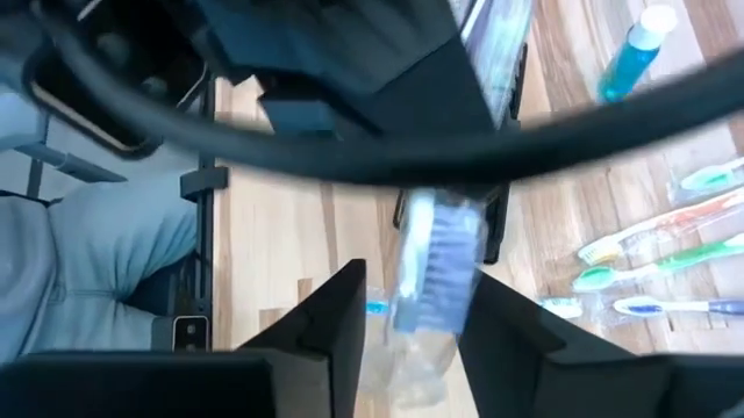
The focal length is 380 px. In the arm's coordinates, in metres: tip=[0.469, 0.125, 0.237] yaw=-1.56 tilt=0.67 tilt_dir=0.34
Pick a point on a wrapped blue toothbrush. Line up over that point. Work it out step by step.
Wrapped blue toothbrush: at (436, 261)
Where the gripper would land: (408, 274)
Offset right in the image ≈ 0.009 m
Offset up in the image ≈ 0.002 m
Image right, in the arm's axes = (cos(yaw), sin(yaw)) = (cos(-1.56), sin(-1.56)) = (0.011, -1.000)
Image up, in the arm's axes = (-sin(yaw), cos(yaw)) = (1.000, 0.011)
Move = offset right × image right + offset up × image up = 0.009 × (0.011, -1.000) + 0.002 × (1.000, 0.011) = (0.002, -0.009) m
Goal = tip + move = (0.469, 0.125) + (0.002, -0.009) = (0.471, 0.116) m
Length of the move = √(0.002² + (-0.009)²) = 0.009 m
Lined up already (within 0.02 m)? 0.009 < 0.02, so yes
